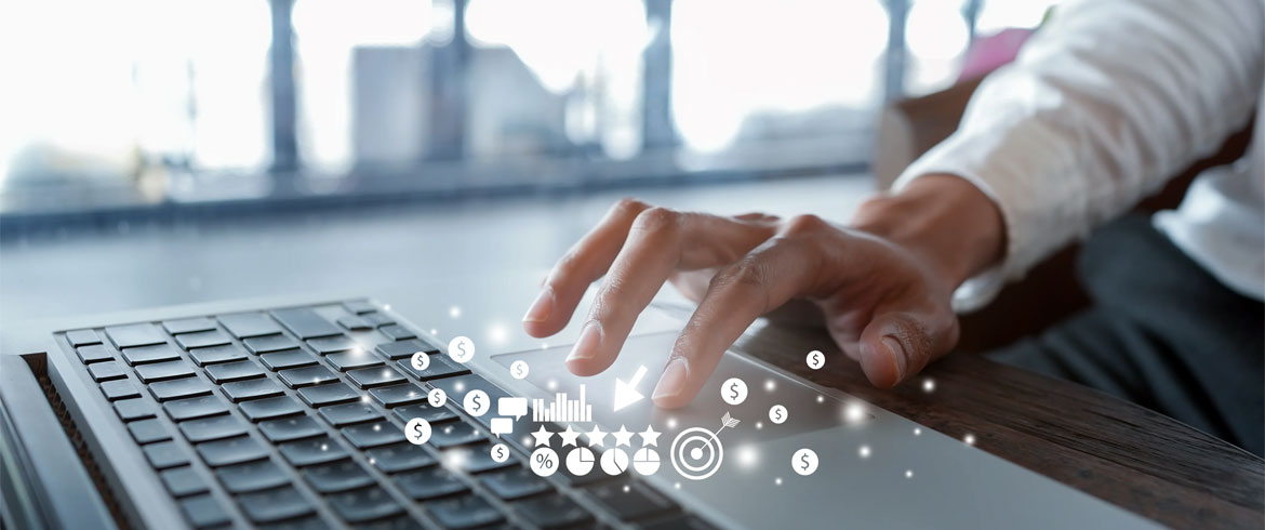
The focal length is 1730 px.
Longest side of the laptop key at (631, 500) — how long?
about 1.7cm

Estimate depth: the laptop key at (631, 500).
about 33.2cm

